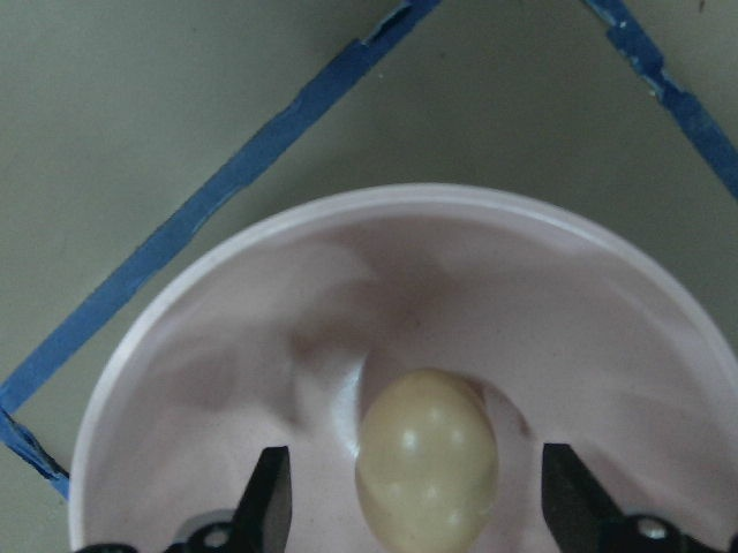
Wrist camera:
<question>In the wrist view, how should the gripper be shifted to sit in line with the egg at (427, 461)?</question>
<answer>0.3 centimeters to the right; 0.6 centimeters up</answer>
